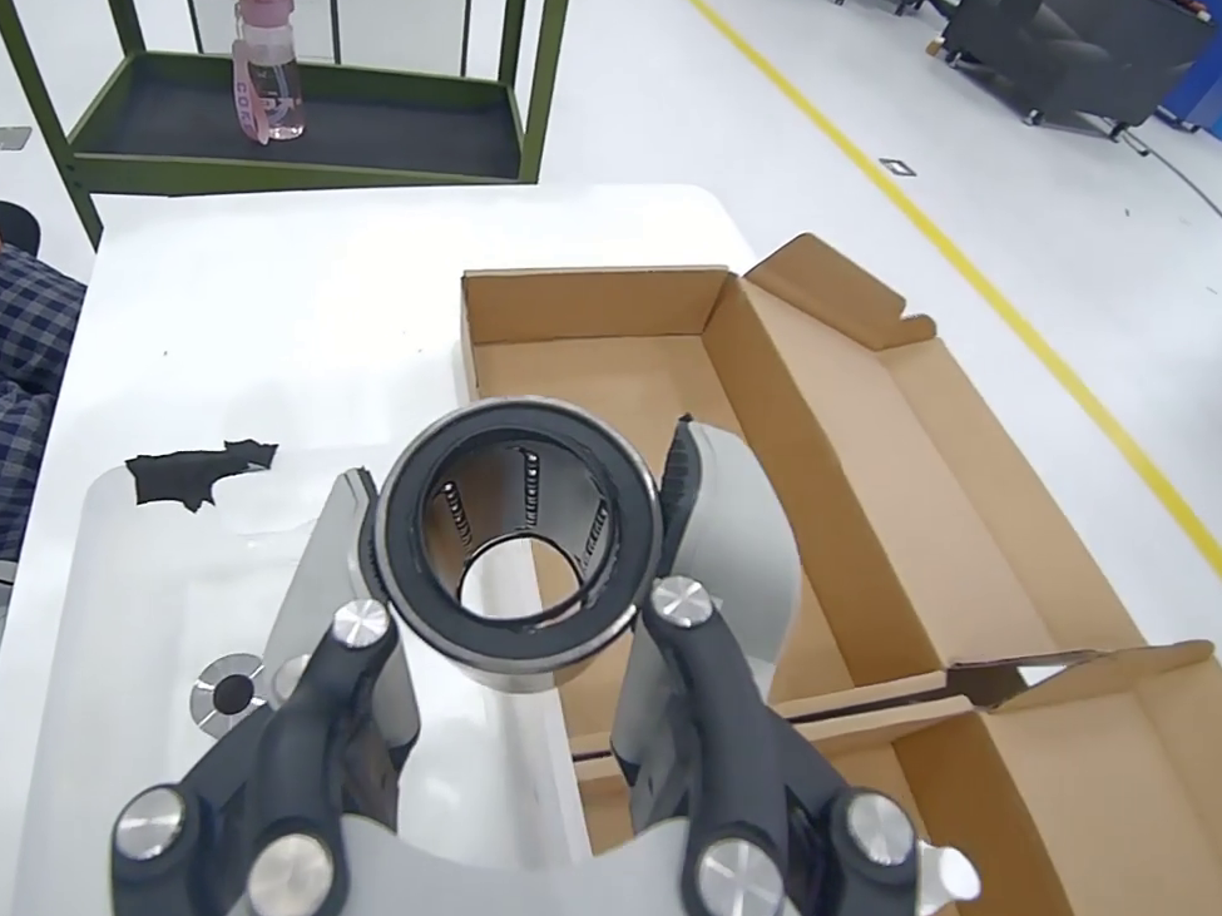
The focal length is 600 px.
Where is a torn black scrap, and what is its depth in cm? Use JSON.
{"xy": [187, 474], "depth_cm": 28.2}
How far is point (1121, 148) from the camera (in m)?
2.648
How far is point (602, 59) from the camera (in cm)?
232.4
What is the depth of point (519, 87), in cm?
204.2
